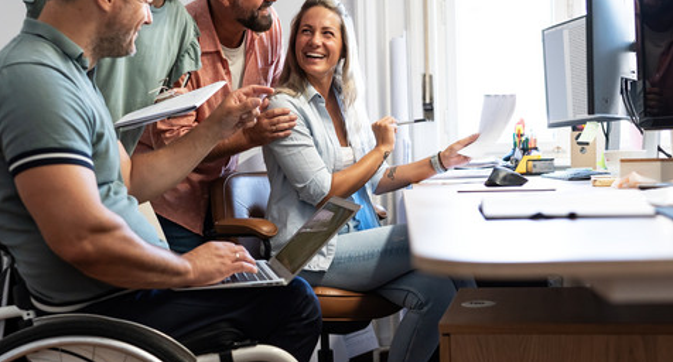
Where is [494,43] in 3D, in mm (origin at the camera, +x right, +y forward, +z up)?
(643, 3652, 562)

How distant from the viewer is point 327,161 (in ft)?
8.24

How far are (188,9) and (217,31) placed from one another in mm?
133

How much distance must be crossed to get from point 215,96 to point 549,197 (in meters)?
1.35

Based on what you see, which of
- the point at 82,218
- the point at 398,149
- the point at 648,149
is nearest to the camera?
the point at 82,218

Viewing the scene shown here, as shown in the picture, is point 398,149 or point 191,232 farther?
point 398,149

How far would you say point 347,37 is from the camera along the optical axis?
2.63 m

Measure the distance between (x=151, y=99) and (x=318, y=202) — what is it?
514 mm

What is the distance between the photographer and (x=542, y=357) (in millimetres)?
1360

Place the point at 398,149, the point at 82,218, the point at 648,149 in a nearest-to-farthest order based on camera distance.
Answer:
the point at 82,218
the point at 648,149
the point at 398,149

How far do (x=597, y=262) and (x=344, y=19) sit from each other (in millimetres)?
1920

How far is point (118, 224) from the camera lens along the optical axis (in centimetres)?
135

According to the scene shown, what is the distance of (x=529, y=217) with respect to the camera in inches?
47.0

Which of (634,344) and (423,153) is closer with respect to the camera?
(634,344)

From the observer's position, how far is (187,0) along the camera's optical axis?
12.1 ft

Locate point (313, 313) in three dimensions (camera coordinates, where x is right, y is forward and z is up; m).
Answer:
(-0.04, 1.67, -0.25)

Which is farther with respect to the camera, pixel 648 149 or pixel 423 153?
pixel 423 153

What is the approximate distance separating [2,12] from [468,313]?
9.50ft

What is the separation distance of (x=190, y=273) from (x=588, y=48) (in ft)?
3.87

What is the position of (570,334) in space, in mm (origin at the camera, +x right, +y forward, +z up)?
(354, 1344, -232)

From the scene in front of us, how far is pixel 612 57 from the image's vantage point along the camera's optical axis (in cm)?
222

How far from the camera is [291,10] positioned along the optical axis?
3624 mm

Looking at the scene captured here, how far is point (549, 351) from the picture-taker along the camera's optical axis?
136 centimetres
